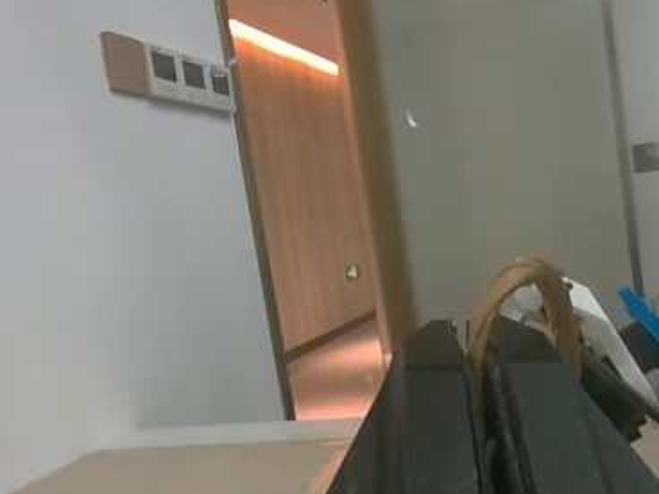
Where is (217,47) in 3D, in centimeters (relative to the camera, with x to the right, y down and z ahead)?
(-19.4, -35.3, 131.1)

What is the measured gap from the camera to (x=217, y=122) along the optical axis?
1281mm

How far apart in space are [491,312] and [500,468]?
0.03 metres

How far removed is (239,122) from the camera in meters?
1.34

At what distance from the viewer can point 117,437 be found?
0.95 meters

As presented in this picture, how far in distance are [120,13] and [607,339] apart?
3.087 ft

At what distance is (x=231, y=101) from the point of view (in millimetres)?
1324

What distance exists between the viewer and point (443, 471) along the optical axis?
63mm

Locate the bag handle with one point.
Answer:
(518, 296)

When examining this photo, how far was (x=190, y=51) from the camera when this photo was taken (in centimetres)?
122.5

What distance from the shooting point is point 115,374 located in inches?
37.96

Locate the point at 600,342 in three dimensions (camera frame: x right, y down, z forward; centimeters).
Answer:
(13.0, 4.6, 32.7)

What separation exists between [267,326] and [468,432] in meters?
1.30

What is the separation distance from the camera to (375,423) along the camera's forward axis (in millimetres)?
73
